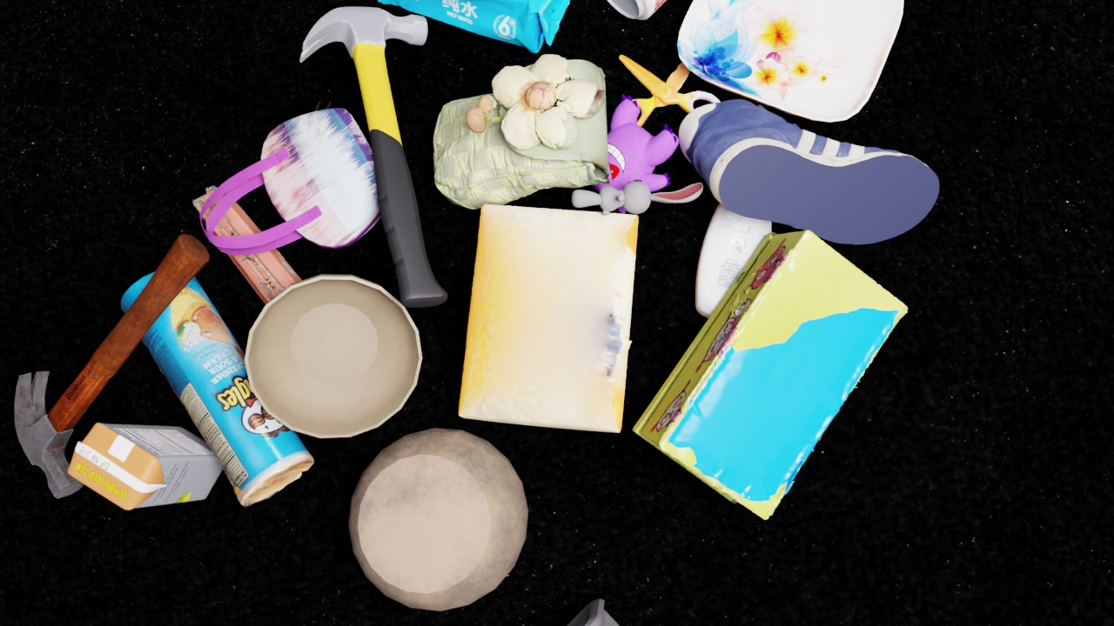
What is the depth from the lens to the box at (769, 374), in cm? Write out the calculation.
Edges: (847, 260), (697, 478)
True size across the view ≈ 22.7 cm
Apparent size = sqrt((847 - 697)^2 + (478 - 260)^2) = 265 px
Focal length ≈ 800 px
Depth = focal length * true size / apparent size = 800 * 22.7 / 265 = 68.5 cm
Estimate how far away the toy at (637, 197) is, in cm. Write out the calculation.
Edges: (571, 195), (699, 195)
True size across the view ≈ 11.2 cm
Apparent size = 699 - 571 = 128 px
Depth = focal length * true size / apparent size = 800 * 11.2 / 128 = 70.0 cm
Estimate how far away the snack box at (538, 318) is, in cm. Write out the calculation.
Edges: (561, 208), (539, 426)
True size across the view ≈ 19.7 cm
Apparent size = sqrt((561 - 539)^2 + (426 - 208)^2) = 219 px
Depth = focal length * true size / apparent size = 800 * 19.7 / 219 = 72.0 cm
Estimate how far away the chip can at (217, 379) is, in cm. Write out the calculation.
Edges: (164, 309), (281, 490)
True size across the view ≈ 20.2 cm
Apparent size = sqrt((281 - 164)^2 + (490 - 309)^2) = 216 px
Depth = focal length * true size / apparent size = 800 * 20.2 / 216 = 74.8 cm
